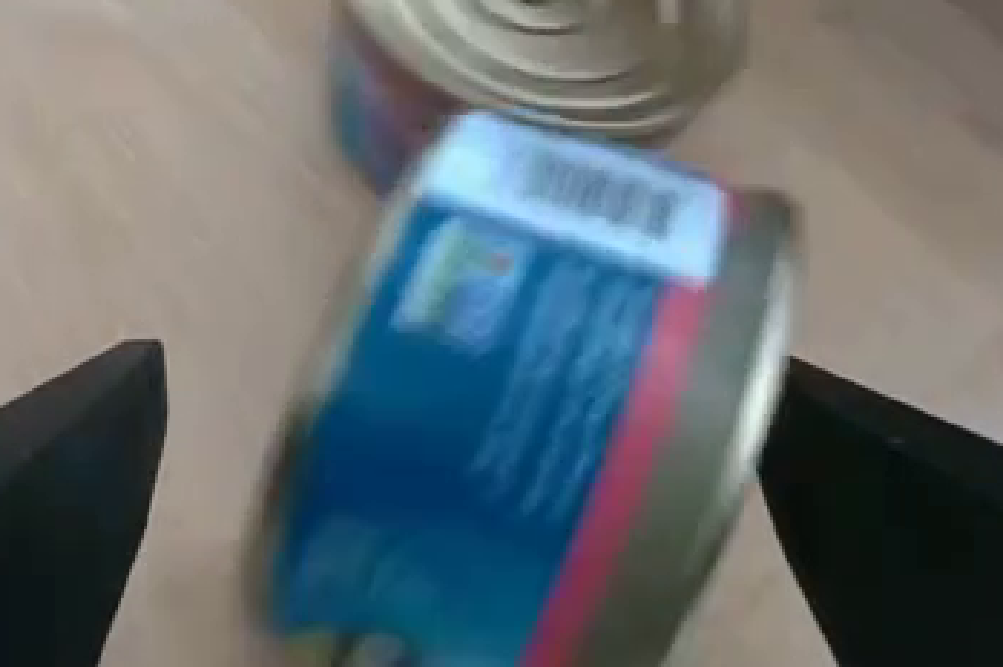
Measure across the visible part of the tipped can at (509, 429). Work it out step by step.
Real size: about 4.4 cm
Endpoints: (320, 355), (735, 518)
Size in the image = sqrt((735 - 320)^2 + (518 - 355)^2) = 446 px
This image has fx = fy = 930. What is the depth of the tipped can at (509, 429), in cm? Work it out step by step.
Distance from the camera = focal length * real size / size in the image = 930 * 4.4 / 446 = 9.2 cm
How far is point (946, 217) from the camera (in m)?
0.232
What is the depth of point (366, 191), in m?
0.204
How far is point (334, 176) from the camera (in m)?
0.205
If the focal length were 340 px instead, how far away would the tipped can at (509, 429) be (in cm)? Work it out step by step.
Distance from the camera = focal length * real size / size in the image = 340 * 4.4 / 446 = 3.4 cm
